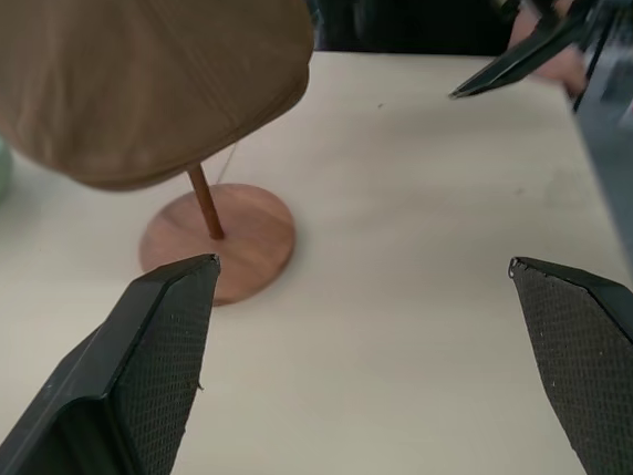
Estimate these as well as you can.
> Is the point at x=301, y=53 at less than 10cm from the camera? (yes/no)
no
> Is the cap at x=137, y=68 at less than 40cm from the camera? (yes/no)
yes
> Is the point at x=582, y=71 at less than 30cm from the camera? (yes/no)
no
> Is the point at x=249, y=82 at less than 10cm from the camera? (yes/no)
no
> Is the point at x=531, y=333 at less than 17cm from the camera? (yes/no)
yes
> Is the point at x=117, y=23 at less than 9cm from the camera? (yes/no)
no
